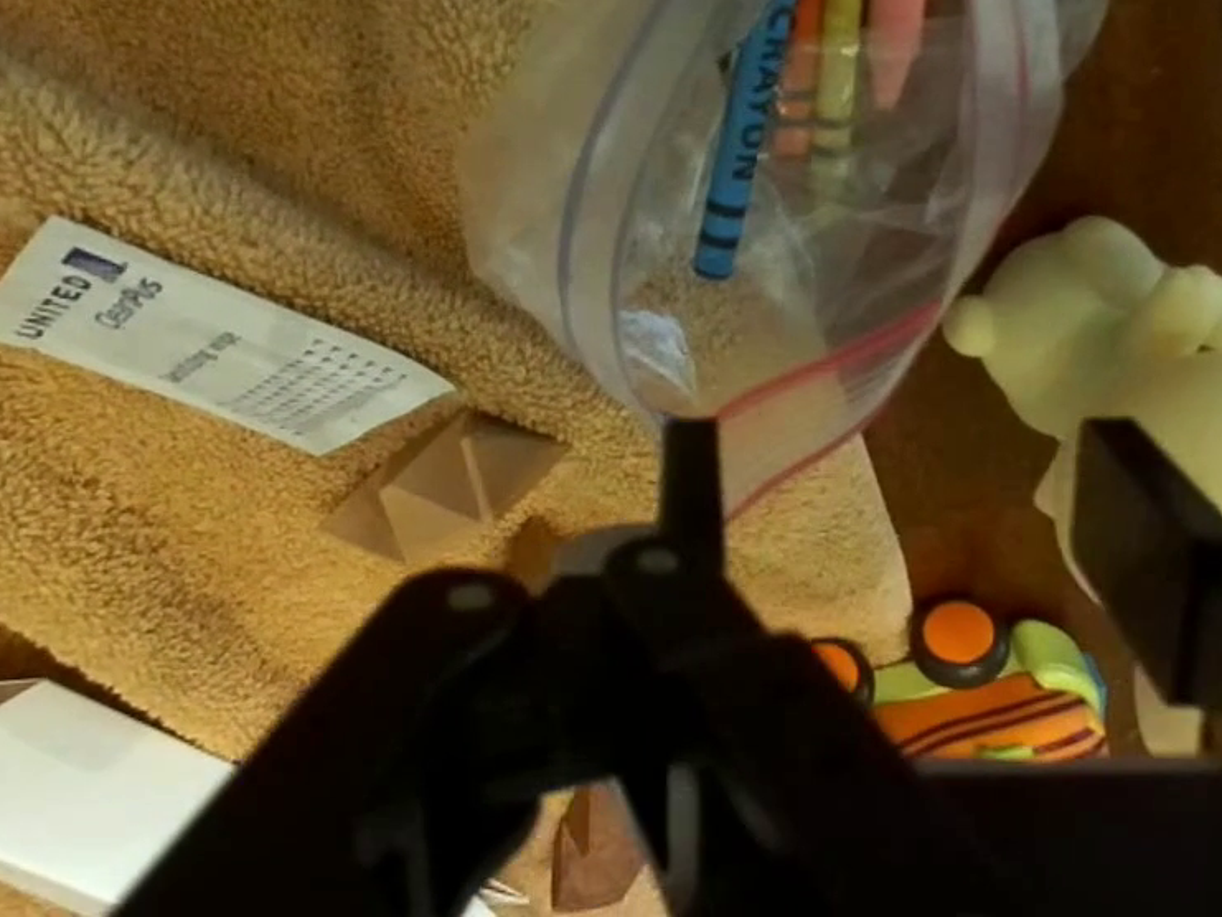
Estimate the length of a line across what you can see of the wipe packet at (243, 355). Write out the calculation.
Physical size ≈ 8.1 cm
Edge pixels: (3, 272), (410, 413)
Size in pixels = √((410 - 3)² + (413 - 272)²) = 431 px
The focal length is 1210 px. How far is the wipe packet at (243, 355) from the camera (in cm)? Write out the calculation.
Depth = focal length × physical size / size in pixels = 1210 × 8.1 / 431 = 22.7 cm
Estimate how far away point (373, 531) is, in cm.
28.0
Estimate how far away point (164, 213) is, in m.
0.21
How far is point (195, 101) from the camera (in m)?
0.22
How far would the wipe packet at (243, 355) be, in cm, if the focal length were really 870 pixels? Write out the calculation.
Depth = focal length × physical size / size in pixels = 870 × 8.1 / 431 = 16.4 cm
